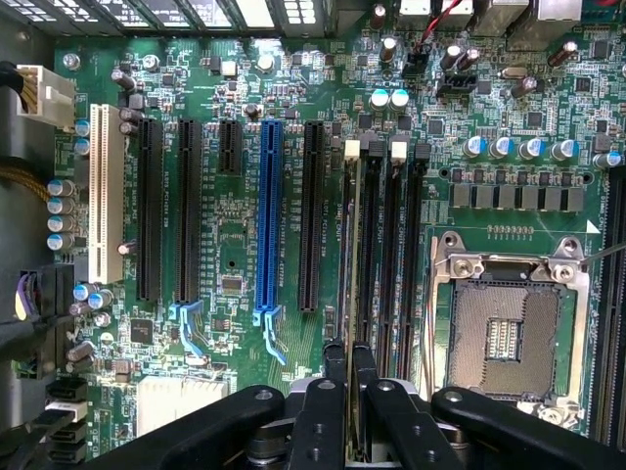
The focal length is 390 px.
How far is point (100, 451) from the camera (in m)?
0.207
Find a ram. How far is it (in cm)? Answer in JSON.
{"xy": [351, 275], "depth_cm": 18.5}
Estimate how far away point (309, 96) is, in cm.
18.8
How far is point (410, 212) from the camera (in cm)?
18.5
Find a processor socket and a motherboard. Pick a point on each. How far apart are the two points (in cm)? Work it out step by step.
Processor socket: pixel (509, 324), depth ~ 18.5 cm
Motherboard: pixel (236, 246), depth ~ 19.5 cm
Difference across the image ~ 13.9 cm
Depth difference = 19.5 - 18.5 = 1.0 cm
Distance = sqrt(difference across the image**2 + depth difference**2) = sqrt(13.9**2 + 1.0**2) = 13.9 cm
